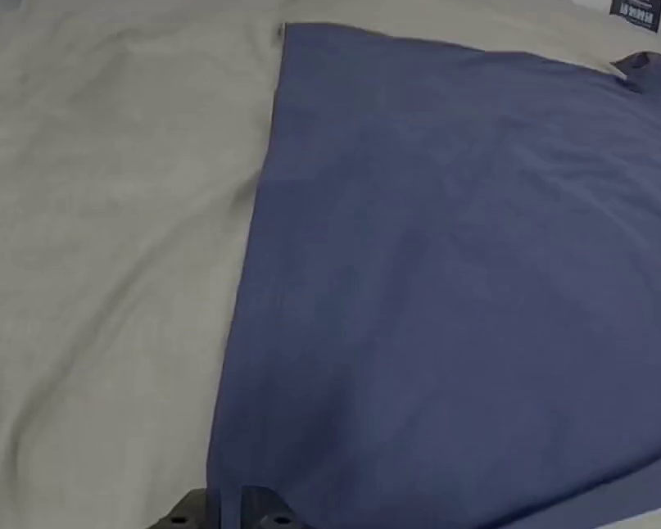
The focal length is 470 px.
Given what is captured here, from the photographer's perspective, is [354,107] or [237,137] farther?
[354,107]

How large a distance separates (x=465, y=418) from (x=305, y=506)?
0.07 metres

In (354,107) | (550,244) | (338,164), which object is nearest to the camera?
(550,244)

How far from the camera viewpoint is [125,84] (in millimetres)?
353

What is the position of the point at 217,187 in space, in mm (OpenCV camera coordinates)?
(-63, -44, 256)

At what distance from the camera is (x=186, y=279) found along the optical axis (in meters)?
0.20

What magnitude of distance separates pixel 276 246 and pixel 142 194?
87mm

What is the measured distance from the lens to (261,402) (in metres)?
0.17

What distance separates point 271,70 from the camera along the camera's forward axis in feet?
1.28

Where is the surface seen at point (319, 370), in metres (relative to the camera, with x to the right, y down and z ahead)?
(-0.004, 0.041, 0.181)

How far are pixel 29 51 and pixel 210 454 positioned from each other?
1.756ft

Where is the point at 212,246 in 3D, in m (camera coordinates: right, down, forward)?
(-0.057, -0.009, 0.222)

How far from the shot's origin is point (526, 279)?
0.23m

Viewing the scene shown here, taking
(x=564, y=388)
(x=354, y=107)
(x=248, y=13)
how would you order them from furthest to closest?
(x=248, y=13), (x=354, y=107), (x=564, y=388)

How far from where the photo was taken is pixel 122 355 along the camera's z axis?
17.3cm

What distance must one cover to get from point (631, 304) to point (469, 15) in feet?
1.87

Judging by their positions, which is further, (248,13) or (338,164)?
(248,13)

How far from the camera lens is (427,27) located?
551 mm

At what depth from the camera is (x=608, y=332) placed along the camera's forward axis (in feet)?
0.70

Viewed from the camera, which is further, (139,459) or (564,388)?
(564,388)

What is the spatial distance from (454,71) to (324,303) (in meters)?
0.33

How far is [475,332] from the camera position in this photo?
20.4 centimetres

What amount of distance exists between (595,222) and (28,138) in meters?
0.40
